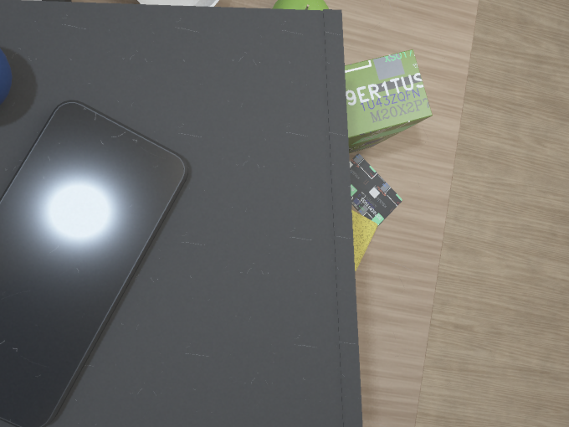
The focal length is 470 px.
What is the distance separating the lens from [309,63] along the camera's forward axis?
0.270 m

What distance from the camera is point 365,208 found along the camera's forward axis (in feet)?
1.978

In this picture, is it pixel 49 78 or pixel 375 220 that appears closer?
pixel 49 78

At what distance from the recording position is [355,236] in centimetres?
56.9

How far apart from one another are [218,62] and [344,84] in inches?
2.90

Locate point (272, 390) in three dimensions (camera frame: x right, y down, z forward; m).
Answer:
(-0.007, 0.097, 0.259)

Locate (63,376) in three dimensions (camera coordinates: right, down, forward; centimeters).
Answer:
(-11.1, 8.1, 23.5)

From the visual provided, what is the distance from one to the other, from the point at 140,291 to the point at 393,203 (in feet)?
1.394

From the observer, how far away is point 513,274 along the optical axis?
4.396ft

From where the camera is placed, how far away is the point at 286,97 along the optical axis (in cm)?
26.7

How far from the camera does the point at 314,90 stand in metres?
0.270

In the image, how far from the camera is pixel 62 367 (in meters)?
0.235

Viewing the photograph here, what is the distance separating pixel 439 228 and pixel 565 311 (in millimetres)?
995

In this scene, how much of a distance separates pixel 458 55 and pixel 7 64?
573 millimetres

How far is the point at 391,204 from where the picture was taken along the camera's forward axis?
0.609 metres
